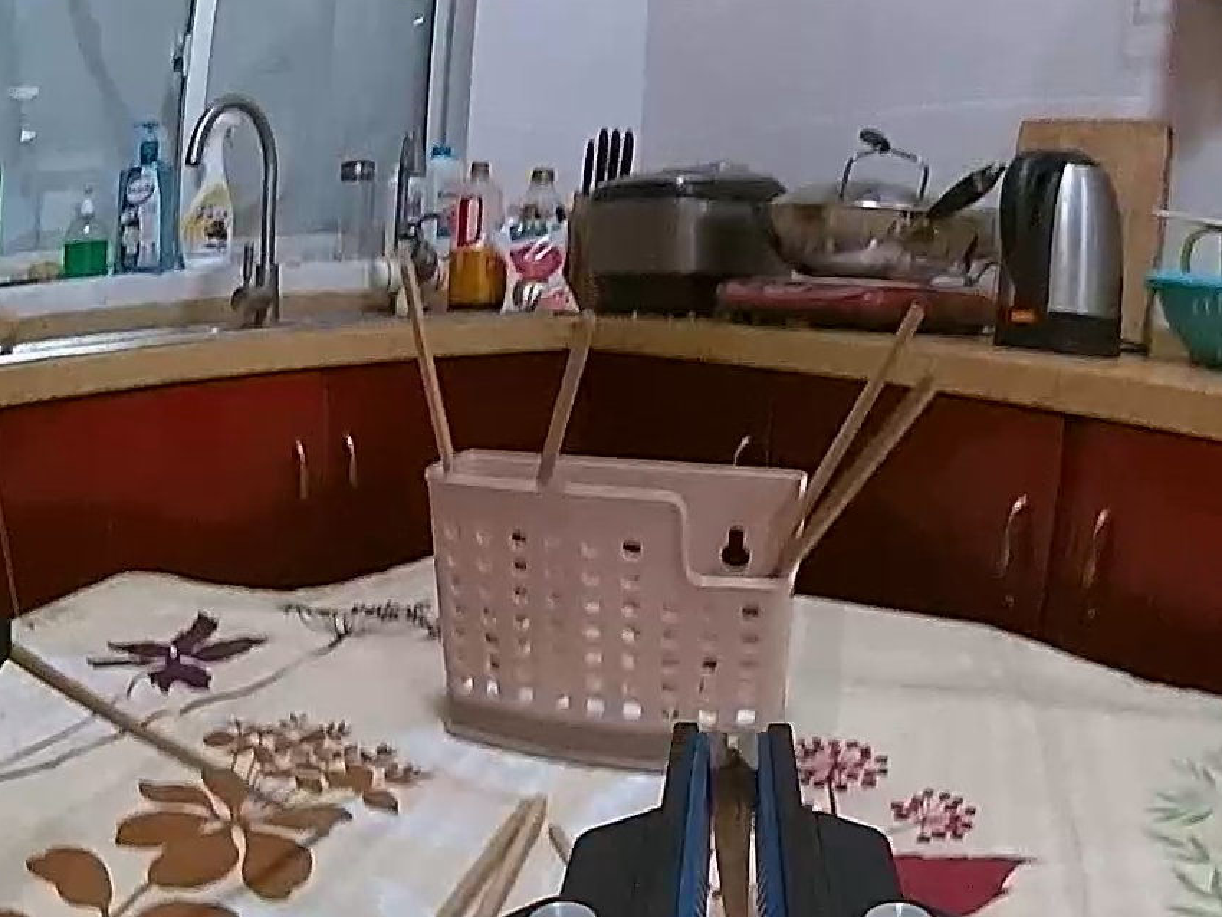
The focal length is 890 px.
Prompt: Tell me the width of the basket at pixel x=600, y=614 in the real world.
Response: Somewhere near 17.8 centimeters.

